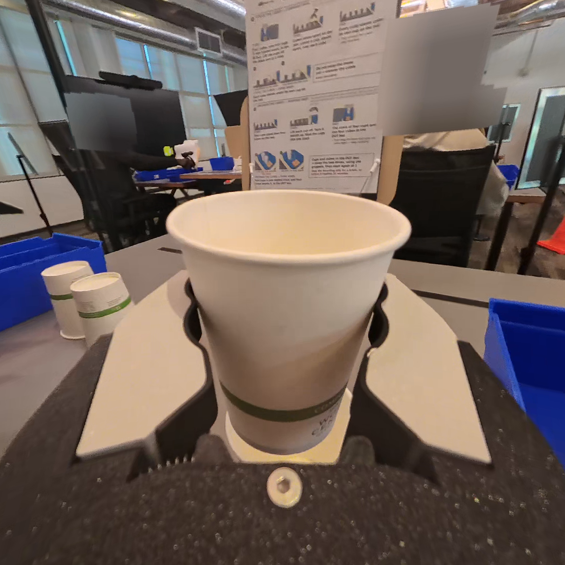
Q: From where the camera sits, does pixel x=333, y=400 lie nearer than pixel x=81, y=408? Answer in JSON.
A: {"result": false}
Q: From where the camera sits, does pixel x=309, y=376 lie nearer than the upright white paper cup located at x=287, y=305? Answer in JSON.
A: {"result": false}
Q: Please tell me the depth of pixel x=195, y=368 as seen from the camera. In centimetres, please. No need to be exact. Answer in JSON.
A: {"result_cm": 8}
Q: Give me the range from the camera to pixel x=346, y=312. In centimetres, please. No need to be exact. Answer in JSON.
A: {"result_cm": 9}
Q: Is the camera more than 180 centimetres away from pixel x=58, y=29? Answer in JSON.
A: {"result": true}
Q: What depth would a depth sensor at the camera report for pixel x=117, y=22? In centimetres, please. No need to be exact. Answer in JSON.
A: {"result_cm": 423}
